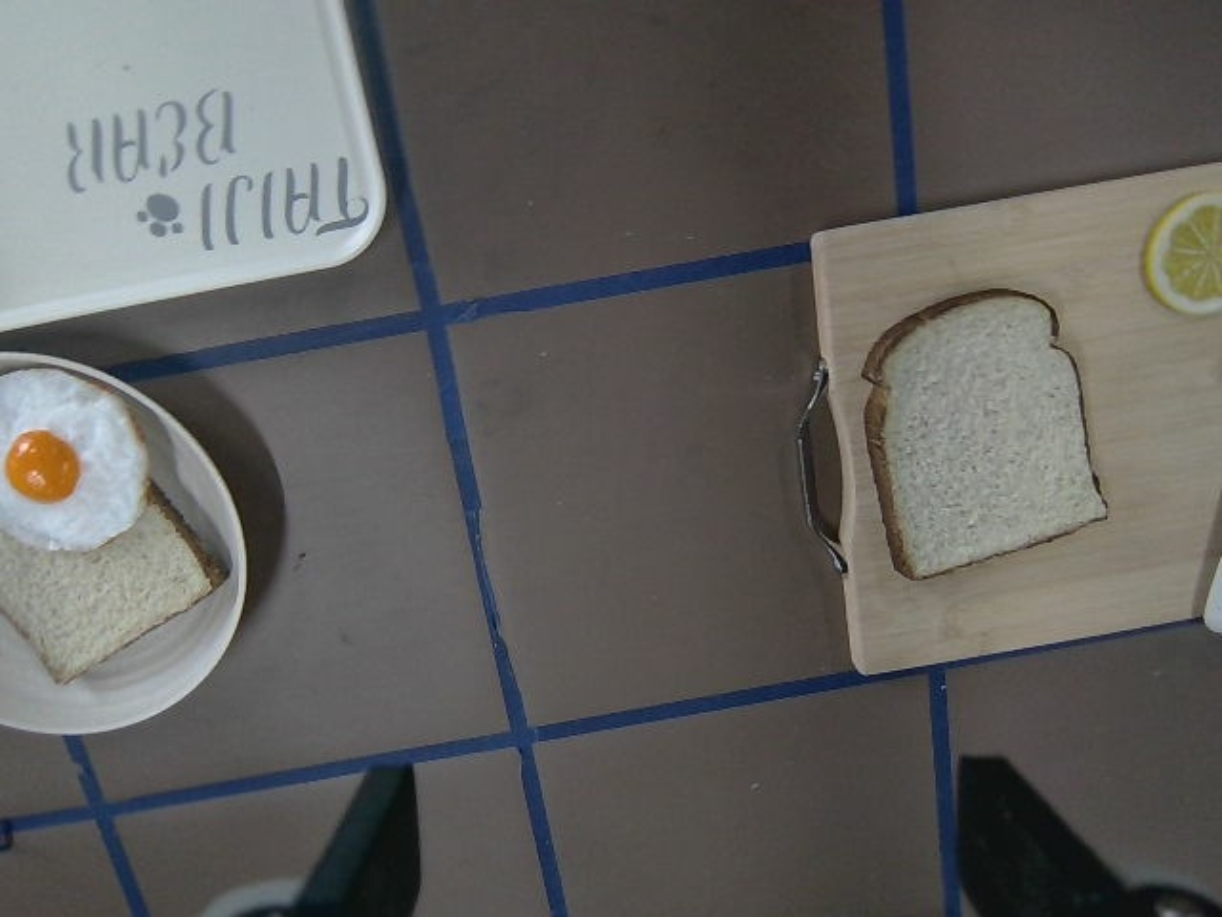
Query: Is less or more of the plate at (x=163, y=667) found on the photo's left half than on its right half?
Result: More.
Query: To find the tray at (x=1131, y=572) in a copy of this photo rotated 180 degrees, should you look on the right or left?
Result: Left.
